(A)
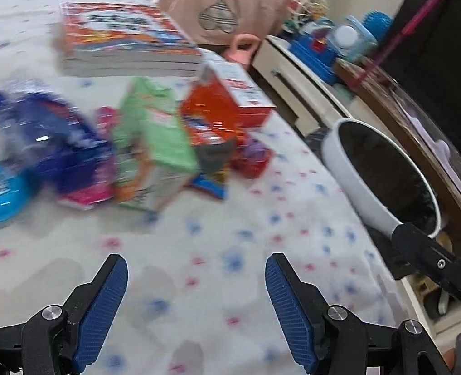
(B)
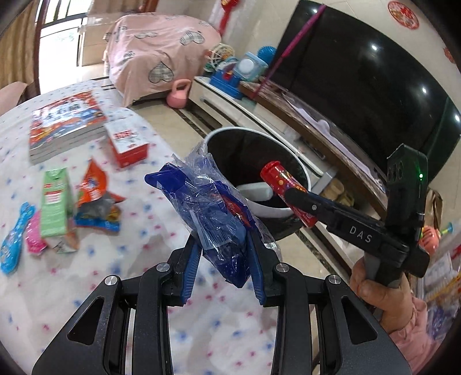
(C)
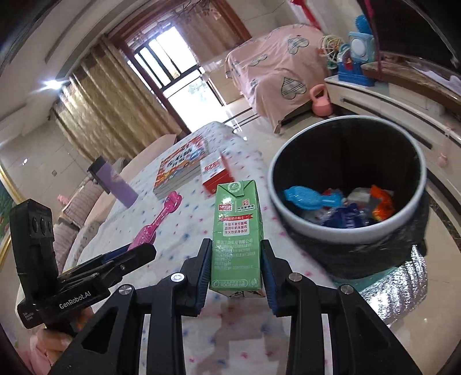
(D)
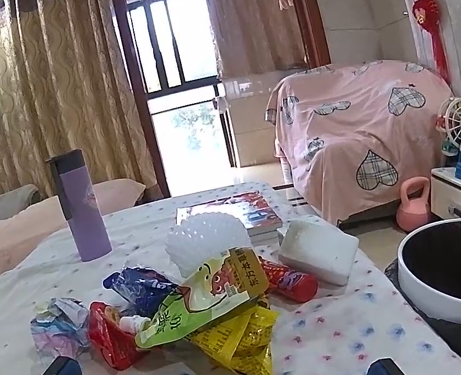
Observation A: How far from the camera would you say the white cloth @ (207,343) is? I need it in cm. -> 13.9 centimeters
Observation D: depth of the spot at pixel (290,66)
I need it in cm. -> 351.7 centimeters
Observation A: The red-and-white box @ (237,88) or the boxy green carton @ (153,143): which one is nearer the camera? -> the boxy green carton
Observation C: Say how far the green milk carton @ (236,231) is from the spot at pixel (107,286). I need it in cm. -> 10.5 centimeters
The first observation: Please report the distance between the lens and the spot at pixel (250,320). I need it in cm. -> 15.8 centimeters
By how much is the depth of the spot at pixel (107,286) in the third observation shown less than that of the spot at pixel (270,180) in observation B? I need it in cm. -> 10.0 centimeters
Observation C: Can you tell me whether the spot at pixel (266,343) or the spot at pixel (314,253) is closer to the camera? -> the spot at pixel (266,343)
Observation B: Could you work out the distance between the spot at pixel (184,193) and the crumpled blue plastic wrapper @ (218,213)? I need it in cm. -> 2.5 centimeters
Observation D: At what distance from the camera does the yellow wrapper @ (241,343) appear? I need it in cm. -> 22.2 centimeters
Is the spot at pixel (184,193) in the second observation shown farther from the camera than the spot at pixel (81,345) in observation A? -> yes
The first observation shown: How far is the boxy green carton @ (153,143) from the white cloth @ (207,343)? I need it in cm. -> 11.6 centimeters
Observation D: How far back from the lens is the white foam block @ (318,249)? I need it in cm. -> 33.9 centimeters
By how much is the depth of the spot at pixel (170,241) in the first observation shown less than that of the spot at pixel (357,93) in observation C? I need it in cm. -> 52.3 centimeters
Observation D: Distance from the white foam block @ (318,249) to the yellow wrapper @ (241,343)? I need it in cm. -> 15.1 centimeters
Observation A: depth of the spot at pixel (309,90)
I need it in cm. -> 112.5 centimeters
